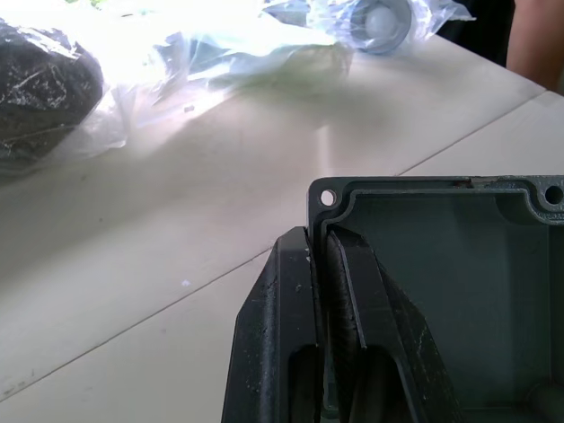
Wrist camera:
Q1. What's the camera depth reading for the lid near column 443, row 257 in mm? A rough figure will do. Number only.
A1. 100

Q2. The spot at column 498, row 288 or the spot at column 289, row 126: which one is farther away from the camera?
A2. spot at column 289, row 126

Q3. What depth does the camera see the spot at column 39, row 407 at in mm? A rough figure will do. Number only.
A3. 188

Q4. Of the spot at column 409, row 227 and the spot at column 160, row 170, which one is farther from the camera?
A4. spot at column 160, row 170

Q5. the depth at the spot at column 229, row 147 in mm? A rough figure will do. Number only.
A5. 328

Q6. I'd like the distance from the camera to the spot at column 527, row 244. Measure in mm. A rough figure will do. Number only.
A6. 99

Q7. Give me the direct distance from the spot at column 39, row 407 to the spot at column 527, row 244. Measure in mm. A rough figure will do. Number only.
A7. 240

